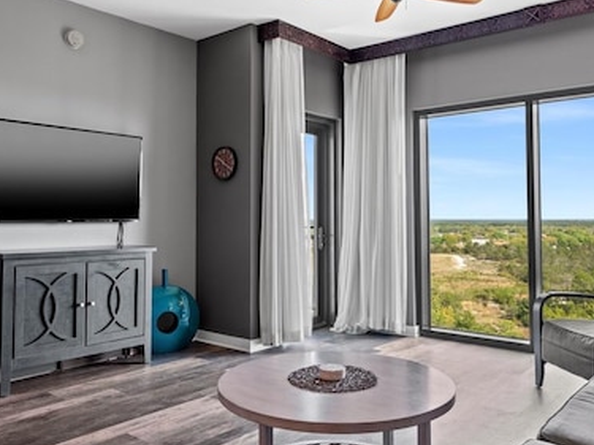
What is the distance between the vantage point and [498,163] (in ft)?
15.6

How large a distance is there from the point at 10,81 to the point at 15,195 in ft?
2.58

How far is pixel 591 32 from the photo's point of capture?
13.6 feet

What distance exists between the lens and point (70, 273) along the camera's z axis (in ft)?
11.9

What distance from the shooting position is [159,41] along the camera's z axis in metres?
4.69

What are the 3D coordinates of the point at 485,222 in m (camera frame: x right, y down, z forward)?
(1.64, 0.00, 4.80)

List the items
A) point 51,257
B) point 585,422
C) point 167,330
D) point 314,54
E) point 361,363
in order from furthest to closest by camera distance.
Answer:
1. point 314,54
2. point 167,330
3. point 51,257
4. point 361,363
5. point 585,422

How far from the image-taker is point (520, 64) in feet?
14.8

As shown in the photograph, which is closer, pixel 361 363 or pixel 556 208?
pixel 361 363

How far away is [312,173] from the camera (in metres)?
5.59

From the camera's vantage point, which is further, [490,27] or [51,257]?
[490,27]

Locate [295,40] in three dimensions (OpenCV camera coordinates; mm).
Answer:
(-15, -1564, 4758)

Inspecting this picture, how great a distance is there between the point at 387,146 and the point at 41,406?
352 centimetres

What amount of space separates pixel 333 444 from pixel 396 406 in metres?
0.83

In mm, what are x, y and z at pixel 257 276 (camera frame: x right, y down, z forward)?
(-333, 452, 4602)

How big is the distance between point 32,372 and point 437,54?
4.16m

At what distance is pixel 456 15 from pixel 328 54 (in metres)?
1.25

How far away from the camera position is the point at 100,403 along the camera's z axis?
10.5 feet

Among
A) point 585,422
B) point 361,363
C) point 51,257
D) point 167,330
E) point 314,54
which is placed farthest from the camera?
point 314,54

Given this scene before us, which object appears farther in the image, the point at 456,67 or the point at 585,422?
the point at 456,67

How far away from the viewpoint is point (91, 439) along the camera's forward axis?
2.66 m

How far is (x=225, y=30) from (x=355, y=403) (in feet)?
12.2

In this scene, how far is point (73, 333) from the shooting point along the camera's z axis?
363 centimetres
